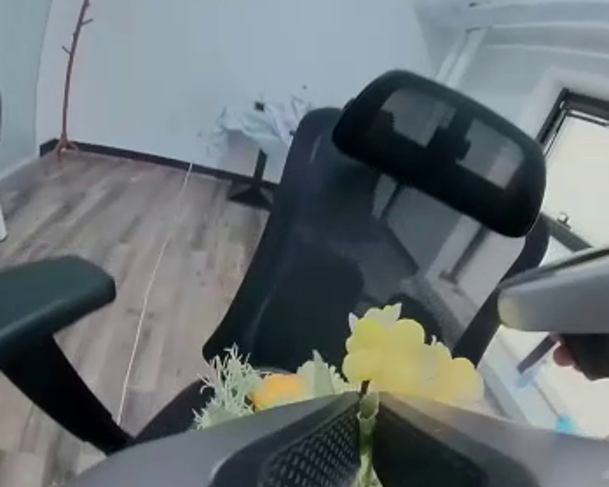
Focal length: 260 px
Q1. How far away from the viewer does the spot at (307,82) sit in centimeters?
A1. approx. 204cm

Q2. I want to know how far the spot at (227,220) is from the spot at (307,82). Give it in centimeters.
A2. approx. 129cm

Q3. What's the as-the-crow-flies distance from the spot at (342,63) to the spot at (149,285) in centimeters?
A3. approx. 210cm

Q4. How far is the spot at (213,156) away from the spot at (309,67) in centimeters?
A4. approx. 107cm

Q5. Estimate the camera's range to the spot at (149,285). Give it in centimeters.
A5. approx. 117cm

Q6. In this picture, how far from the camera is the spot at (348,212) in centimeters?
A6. approx. 44cm

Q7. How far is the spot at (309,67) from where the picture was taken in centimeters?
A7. approx. 197cm

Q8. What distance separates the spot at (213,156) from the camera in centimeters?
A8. approx. 177cm

